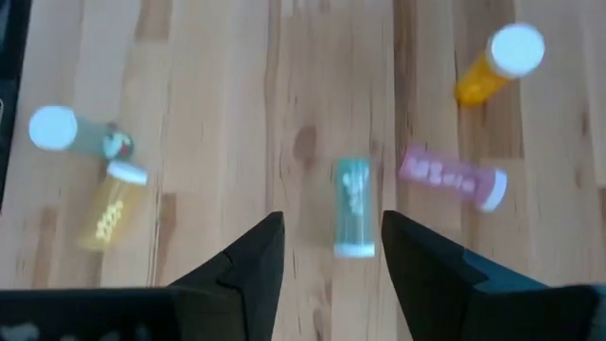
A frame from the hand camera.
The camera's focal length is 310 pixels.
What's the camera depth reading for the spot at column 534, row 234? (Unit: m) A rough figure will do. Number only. 0.20
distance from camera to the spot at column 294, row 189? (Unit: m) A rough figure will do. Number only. 0.22
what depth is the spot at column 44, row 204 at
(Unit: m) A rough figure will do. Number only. 0.24
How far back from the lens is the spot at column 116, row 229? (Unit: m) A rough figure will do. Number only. 0.23
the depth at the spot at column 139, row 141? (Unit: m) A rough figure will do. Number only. 0.24
